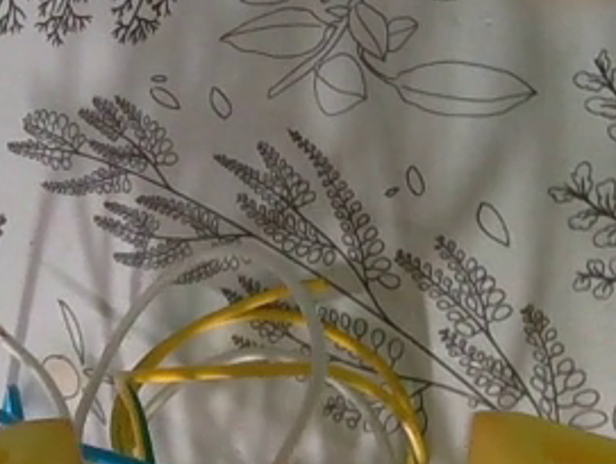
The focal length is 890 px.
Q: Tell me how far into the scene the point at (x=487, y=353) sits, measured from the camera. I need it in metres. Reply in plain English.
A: Roughly 0.137 m from the viewpoint.
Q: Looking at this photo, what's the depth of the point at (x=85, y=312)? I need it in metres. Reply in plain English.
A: It's roughly 0.158 m from the lens.
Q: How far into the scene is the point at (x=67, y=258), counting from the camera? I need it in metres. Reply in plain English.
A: 0.158 m or so.
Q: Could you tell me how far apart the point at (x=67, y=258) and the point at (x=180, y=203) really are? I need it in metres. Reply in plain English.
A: Looks like 0.025 m.
